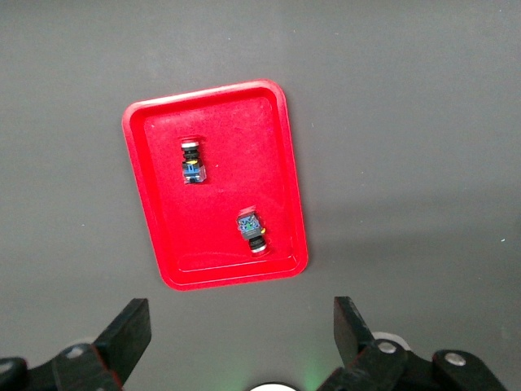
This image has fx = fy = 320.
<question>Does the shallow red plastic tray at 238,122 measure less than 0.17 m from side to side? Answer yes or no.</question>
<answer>no</answer>
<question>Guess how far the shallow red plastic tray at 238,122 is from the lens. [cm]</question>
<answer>52.3 cm</answer>
